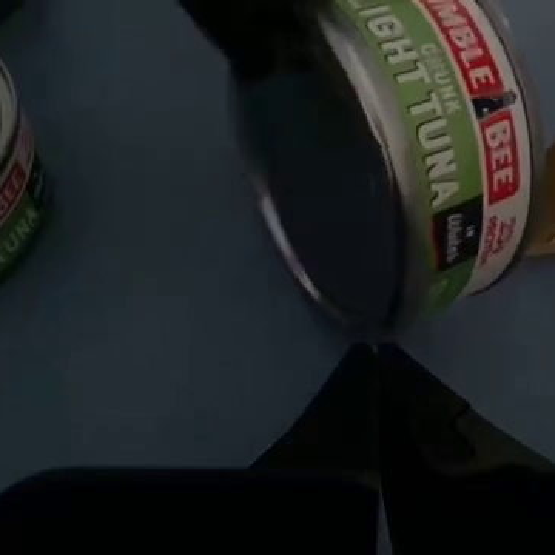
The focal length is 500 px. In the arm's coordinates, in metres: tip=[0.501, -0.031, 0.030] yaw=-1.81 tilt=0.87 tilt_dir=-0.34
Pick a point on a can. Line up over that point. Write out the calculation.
Can: at (384, 102)
Going straight down, the gripper lands at: (342, 410)
Gap right in the picture ≈ -0.006 m (measured parallel to the ground, though from here the point appears right of the landing spot)
Gap up in the picture ≈ 0.028 m
Picture right, in the arm's axes = (cos(yaw), sin(yaw)) = (cos(-1.81), sin(-1.81)) = (-0.237, -0.972)
Picture up, in the arm's axes = (-sin(yaw), cos(yaw)) = (0.972, -0.237)
Move = gap right × picture right + gap up × picture up = -0.006 × (-0.237, -0.972) + 0.028 × (0.972, -0.237) = (0.029, -0.001) m
Target = tip + move = (0.501, -0.031) + (0.029, -0.001) = (0.530, -0.032) m
Length of the move = √(0.029² + (-0.001)²) = 0.029 m
Lined up before the move (within 0.02 m)? 0.029 ≥ 0.02, so no
